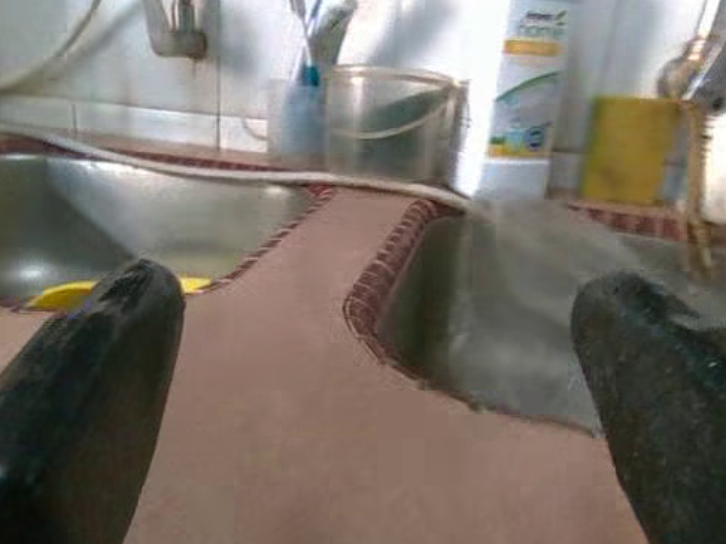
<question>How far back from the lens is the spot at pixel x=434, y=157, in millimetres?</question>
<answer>The spot at pixel x=434, y=157 sits 523 millimetres from the camera.</answer>
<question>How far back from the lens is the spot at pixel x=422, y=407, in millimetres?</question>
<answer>The spot at pixel x=422, y=407 sits 226 millimetres from the camera.</answer>
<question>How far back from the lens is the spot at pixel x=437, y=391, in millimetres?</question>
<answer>The spot at pixel x=437, y=391 sits 239 millimetres from the camera.</answer>
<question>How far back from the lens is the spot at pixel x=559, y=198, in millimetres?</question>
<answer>The spot at pixel x=559, y=198 sits 553 millimetres from the camera.</answer>
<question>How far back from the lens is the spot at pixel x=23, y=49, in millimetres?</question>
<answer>The spot at pixel x=23, y=49 sits 675 millimetres from the camera.</answer>
